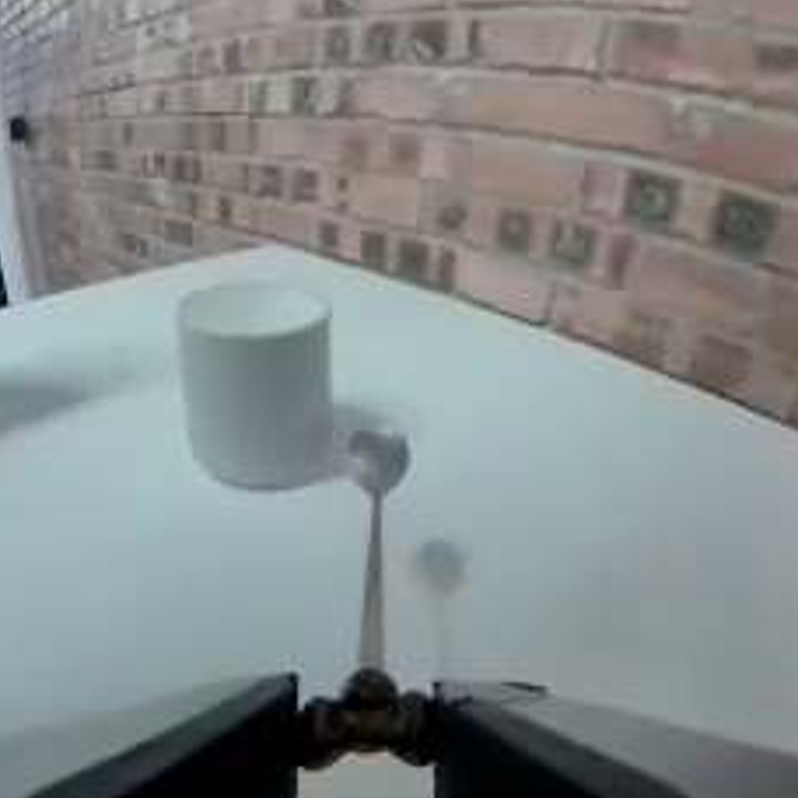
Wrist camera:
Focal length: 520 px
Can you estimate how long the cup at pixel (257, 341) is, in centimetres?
12.2 centimetres
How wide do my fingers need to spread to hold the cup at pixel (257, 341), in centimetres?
7.7 centimetres
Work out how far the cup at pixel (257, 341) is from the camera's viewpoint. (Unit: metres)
0.245 metres
